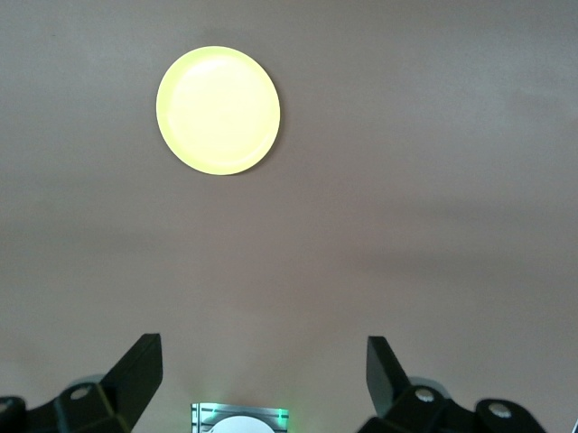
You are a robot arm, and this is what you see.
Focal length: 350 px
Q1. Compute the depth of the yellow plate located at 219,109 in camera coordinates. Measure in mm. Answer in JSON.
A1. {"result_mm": 530}

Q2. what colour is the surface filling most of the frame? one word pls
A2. Grey

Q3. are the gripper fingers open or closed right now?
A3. Open, with nothing between them.

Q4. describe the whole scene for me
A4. A plain, slightly shiny grey surface fills most of the view, with a round pale yellow disc, like a plate, in the upper left part. Two black gripper fingers with visible bolts reach in from the bottom left and bottom right. Between them at the bottom edge is part of a clear or silvery piece with green-tinted edges and a white rounded shape in front.

